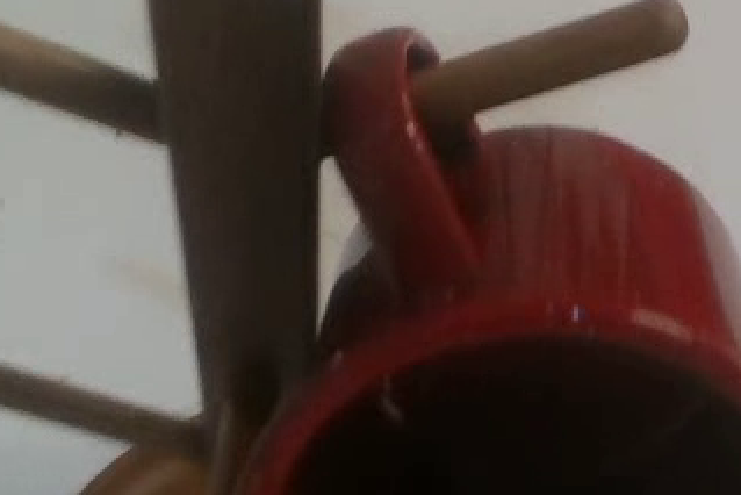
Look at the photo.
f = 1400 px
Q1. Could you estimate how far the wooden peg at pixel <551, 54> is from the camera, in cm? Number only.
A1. 21.3

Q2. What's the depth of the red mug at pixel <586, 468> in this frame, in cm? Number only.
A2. 30.6

